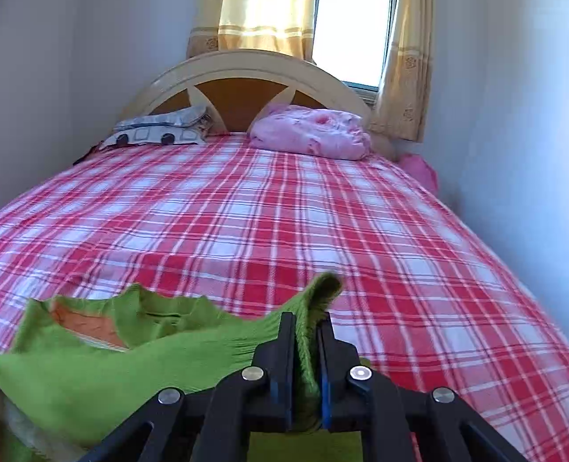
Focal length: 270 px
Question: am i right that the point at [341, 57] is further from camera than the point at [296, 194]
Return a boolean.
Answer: True

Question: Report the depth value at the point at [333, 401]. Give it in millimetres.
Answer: 62 mm.

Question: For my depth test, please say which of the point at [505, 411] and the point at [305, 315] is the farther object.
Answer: The point at [505, 411].

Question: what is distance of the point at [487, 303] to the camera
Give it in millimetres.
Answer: 348 mm.

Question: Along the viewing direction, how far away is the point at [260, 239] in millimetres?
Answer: 479 mm.

